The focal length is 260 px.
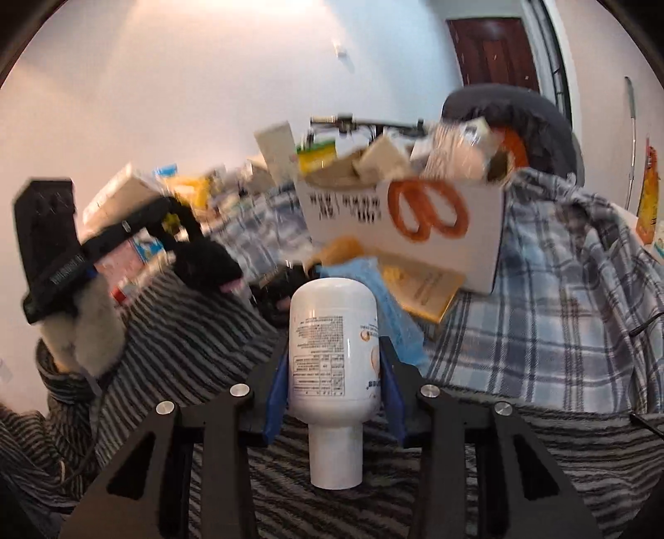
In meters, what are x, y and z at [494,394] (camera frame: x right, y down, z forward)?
(0.103, 0.074, 0.124)

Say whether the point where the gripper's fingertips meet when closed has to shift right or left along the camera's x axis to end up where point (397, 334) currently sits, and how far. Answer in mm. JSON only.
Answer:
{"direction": "right", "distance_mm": 39}

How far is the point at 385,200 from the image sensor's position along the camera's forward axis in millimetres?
200

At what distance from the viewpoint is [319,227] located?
0.918ft

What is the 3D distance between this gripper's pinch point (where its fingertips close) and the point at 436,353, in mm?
84

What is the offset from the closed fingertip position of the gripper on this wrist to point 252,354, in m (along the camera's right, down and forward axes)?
(-0.056, 0.018, 0.038)

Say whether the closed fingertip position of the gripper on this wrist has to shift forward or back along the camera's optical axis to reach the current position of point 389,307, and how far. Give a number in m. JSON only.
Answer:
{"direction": "forward", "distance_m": 0.020}

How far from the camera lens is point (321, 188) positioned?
0.792 ft

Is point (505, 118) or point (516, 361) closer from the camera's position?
point (516, 361)

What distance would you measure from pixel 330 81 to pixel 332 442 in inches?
57.12

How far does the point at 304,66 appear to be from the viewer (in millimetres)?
911

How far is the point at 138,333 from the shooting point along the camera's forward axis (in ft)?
0.697

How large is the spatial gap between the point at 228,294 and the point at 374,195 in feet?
0.506

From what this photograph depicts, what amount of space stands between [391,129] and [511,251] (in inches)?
27.88

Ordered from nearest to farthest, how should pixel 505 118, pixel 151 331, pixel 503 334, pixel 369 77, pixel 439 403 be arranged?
pixel 439 403, pixel 503 334, pixel 151 331, pixel 505 118, pixel 369 77

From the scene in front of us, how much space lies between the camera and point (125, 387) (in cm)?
15.7

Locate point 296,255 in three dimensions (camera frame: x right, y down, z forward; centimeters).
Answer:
(-4.0, -2.5, 28.8)

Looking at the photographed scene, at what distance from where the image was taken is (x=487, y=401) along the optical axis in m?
0.113

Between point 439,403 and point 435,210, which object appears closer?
point 439,403

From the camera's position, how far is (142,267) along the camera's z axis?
18.37 inches

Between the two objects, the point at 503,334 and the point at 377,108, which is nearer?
the point at 503,334

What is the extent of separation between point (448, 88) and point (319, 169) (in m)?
3.204

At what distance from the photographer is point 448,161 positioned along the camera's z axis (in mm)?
154

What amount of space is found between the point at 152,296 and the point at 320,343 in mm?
270

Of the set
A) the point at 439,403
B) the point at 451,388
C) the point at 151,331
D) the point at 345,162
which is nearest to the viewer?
the point at 439,403

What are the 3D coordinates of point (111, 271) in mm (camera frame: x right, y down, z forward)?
(-487, -12, 410)

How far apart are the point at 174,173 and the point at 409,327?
0.817m
